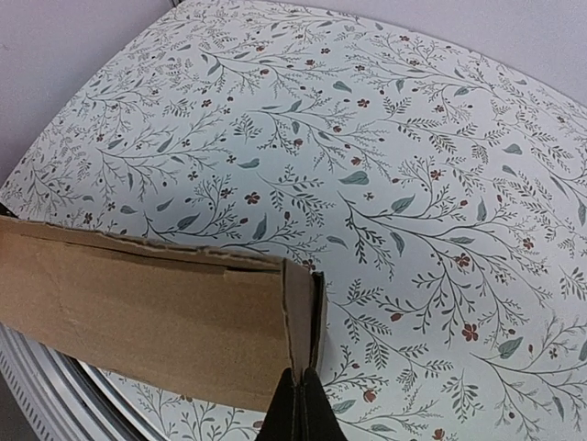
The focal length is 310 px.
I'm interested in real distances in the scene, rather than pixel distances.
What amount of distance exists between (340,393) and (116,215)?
0.404 metres

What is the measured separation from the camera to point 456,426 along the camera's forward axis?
22.3 centimetres

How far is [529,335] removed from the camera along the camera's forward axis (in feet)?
0.804

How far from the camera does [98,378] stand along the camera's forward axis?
287 millimetres

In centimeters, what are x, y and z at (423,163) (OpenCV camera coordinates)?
(15.4, -6.6, 34.9)

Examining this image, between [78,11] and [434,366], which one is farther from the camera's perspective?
[78,11]

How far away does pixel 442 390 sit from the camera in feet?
0.794

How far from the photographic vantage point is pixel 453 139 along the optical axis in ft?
1.176

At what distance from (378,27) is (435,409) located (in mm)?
586

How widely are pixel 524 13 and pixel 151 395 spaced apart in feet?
2.352

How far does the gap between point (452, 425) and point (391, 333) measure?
11.5 centimetres

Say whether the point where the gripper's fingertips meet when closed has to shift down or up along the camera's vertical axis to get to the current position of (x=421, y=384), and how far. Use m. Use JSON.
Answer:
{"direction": "down", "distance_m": 0.102}

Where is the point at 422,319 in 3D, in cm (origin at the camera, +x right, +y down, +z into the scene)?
(12.4, 9.7, 27.6)

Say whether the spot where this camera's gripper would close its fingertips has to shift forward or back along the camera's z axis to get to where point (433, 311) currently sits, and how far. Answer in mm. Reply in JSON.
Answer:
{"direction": "forward", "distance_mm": 183}

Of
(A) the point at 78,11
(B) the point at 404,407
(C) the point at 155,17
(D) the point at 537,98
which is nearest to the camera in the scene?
(B) the point at 404,407

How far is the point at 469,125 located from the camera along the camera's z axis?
365mm

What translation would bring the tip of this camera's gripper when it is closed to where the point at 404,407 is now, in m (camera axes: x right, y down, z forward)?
(0.100, 0.122, 0.149)

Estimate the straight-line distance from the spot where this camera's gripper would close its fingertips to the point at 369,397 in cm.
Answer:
20.5

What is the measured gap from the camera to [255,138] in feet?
1.314

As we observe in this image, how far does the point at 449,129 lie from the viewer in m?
0.366

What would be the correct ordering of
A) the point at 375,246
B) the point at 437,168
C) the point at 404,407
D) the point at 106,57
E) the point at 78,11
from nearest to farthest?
1. the point at 404,407
2. the point at 375,246
3. the point at 437,168
4. the point at 78,11
5. the point at 106,57

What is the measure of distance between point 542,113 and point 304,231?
1.353 ft

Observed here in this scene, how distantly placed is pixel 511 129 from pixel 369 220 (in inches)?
10.22

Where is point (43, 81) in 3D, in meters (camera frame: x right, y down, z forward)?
(-0.572, -0.312, 0.504)

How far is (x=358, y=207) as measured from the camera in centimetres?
33.7

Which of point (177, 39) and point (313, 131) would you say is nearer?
point (313, 131)

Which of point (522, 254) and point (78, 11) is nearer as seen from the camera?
point (522, 254)
